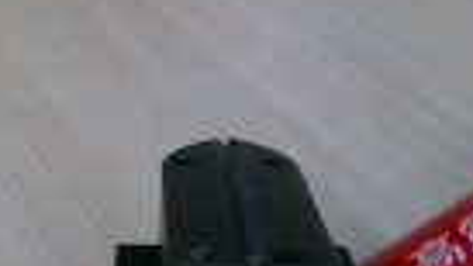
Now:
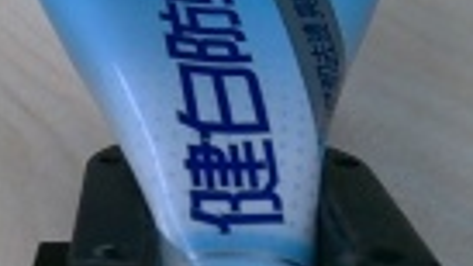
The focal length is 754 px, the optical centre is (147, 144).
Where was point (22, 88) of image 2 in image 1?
out of view
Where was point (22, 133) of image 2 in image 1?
out of view
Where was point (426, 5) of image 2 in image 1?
out of view
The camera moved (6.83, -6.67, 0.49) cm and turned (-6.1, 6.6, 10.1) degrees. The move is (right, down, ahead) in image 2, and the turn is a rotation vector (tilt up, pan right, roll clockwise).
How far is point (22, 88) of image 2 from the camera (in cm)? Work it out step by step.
Match in image 1: out of view, so can't triangulate
Depth by eye ≈ 15.8 cm
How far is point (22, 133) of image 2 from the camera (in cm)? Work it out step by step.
Match in image 1: out of view, so can't triangulate
Depth by eye ≈ 15.5 cm
